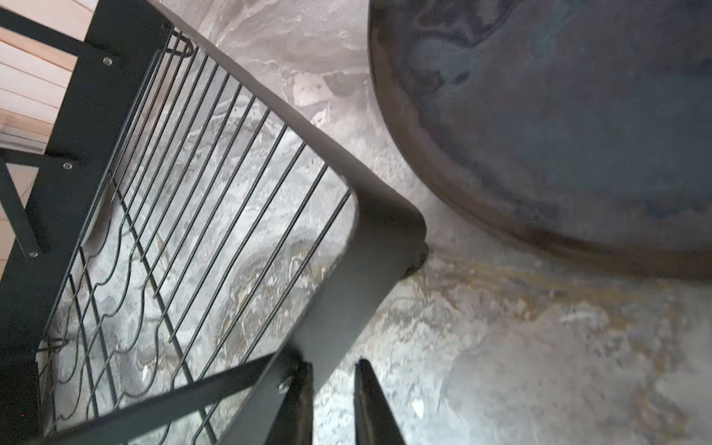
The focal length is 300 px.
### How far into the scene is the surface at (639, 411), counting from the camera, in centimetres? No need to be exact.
~10 centimetres

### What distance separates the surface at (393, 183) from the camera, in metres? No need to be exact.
~0.14 metres

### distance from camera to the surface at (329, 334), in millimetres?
~93 millimetres

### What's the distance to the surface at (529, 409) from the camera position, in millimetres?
~110 millimetres

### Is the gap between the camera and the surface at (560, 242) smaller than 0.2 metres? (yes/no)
yes

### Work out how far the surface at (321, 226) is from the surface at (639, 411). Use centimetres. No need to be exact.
~13 centimetres

